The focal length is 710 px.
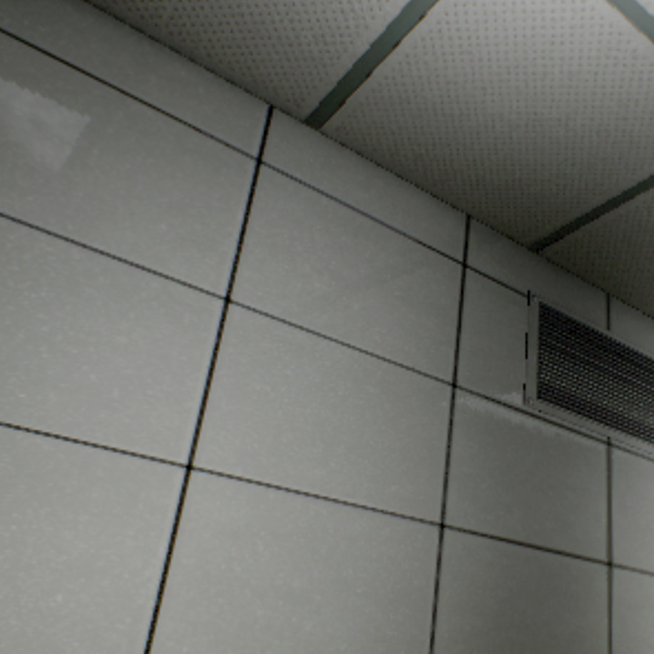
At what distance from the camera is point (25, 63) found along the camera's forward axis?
207cm

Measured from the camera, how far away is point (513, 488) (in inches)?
94.0

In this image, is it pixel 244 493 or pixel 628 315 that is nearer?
pixel 244 493

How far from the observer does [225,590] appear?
1.82 meters

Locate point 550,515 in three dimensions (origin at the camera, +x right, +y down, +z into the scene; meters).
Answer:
(0.82, 0.69, 2.43)

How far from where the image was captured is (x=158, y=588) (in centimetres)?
176

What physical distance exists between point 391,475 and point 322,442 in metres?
0.25

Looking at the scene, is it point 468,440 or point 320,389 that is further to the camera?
point 468,440

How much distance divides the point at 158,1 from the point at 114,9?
0.14m

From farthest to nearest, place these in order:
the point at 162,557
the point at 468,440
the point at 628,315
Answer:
the point at 628,315, the point at 468,440, the point at 162,557

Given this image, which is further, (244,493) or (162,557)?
(244,493)

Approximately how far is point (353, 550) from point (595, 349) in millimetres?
1448

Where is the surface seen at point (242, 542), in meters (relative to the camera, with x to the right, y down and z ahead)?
(-0.21, 0.57, 1.89)

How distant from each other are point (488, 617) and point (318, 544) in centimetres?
65

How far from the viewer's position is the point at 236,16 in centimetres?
212

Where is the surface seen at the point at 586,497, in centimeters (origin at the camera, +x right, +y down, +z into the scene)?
(100, 66, 255)

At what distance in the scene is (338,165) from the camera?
248 cm

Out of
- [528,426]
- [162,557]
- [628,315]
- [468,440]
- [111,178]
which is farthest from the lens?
[628,315]

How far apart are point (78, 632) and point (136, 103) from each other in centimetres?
139

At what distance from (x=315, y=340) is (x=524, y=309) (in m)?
0.96

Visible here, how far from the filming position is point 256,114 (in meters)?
2.38

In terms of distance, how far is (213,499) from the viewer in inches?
74.5

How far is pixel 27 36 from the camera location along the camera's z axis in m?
2.09
